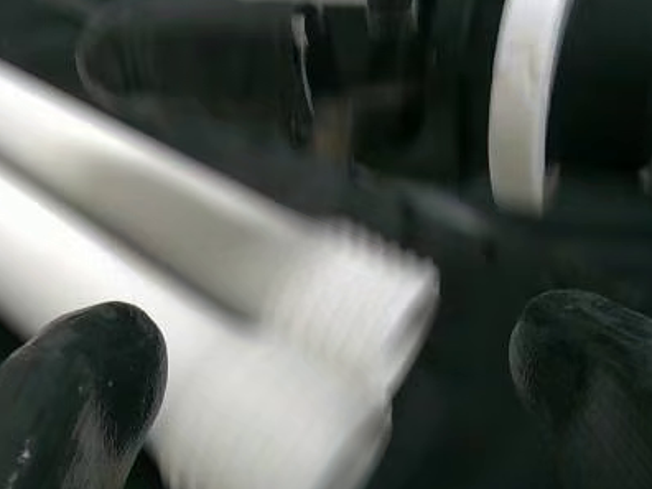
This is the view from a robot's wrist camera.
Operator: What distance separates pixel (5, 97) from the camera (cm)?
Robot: The depth is 24.3 centimetres.
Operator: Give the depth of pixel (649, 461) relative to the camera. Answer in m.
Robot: Roughly 0.069 metres from the viewpoint.
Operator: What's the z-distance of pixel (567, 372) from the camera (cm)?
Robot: 8.7 centimetres from the camera.
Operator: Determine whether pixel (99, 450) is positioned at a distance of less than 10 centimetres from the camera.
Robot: Yep
